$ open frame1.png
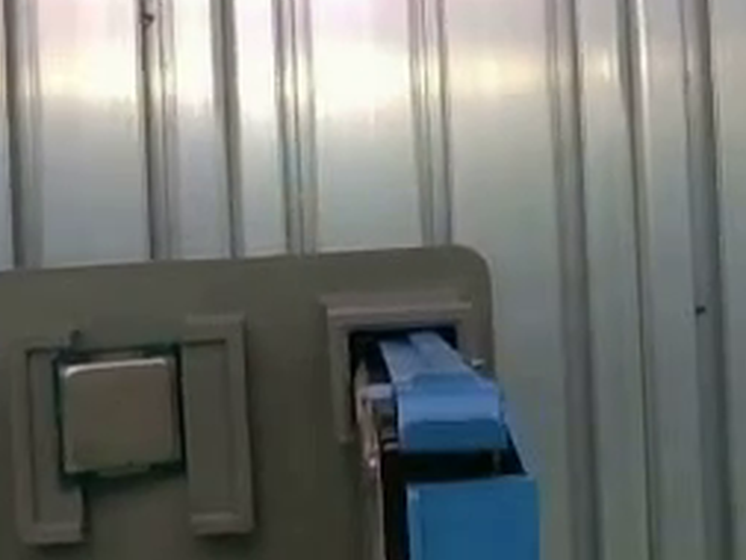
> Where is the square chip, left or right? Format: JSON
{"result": "left"}
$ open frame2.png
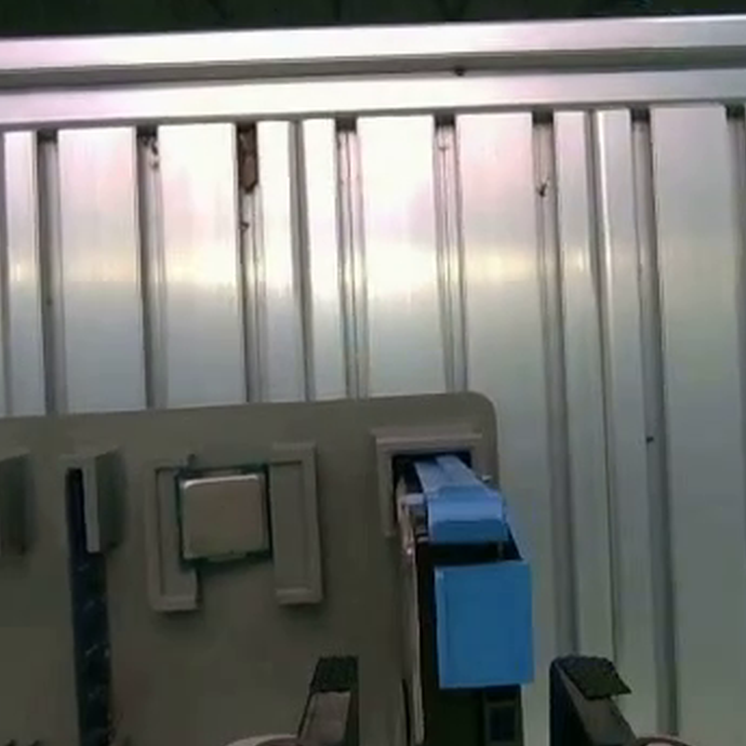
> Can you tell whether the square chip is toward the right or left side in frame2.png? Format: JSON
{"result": "left"}
